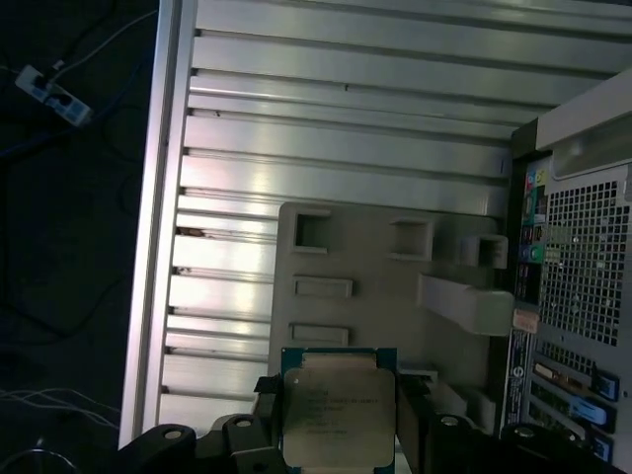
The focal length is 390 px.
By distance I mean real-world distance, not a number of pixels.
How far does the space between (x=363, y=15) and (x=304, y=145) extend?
0.476ft

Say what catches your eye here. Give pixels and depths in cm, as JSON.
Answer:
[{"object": "slatted aluminium table", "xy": [346, 129], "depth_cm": 39.2}, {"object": "cpu", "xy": [338, 413], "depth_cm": 14.3}, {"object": "grey fixture tray", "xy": [395, 281], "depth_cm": 38.4}]

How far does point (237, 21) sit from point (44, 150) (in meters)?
1.107

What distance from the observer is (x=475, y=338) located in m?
0.386

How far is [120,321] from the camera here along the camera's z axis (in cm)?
119.4

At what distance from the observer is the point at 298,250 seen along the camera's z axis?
0.346 metres

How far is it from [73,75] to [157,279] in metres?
1.153

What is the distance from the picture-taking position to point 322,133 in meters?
0.389

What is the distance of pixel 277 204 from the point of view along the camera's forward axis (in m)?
0.389

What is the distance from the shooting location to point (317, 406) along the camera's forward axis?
143 millimetres

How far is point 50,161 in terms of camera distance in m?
1.192

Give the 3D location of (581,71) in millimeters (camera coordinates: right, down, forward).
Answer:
(271, -174, 394)

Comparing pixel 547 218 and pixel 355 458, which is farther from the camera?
pixel 547 218

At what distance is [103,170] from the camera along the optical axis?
47.09 inches

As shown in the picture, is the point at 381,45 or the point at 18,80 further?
the point at 18,80

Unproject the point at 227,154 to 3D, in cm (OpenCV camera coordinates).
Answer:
(-8.8, -8.7, 39.1)

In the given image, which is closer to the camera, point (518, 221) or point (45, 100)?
point (518, 221)

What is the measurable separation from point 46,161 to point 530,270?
4.438 feet
